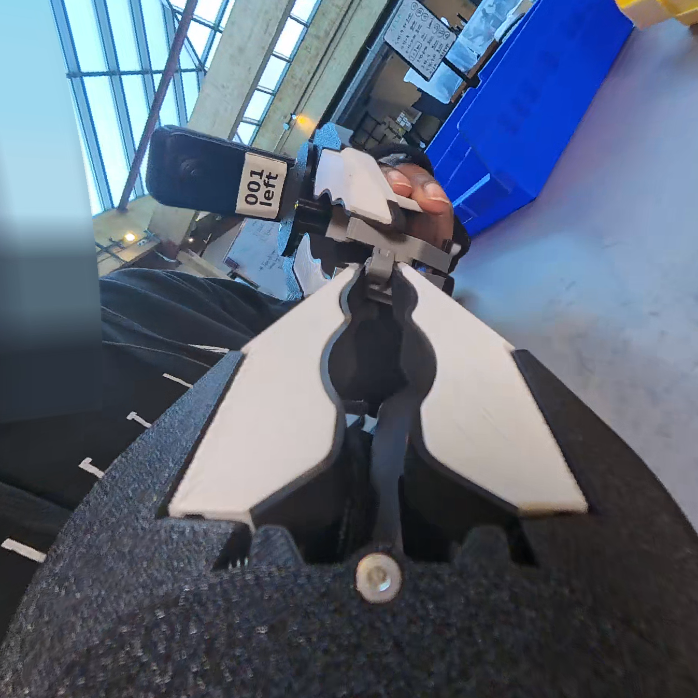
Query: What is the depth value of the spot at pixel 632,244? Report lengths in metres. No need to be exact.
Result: Approximately 0.21 m.
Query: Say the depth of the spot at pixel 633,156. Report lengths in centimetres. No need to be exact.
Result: Approximately 26 cm.
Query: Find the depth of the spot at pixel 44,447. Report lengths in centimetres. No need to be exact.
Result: Approximately 25 cm.
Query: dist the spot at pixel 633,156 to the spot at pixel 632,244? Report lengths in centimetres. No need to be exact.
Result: Approximately 10 cm.
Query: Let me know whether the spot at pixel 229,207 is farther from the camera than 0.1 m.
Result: Yes.
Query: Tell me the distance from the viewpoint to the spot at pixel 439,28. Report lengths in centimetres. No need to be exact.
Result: Approximately 185 cm.
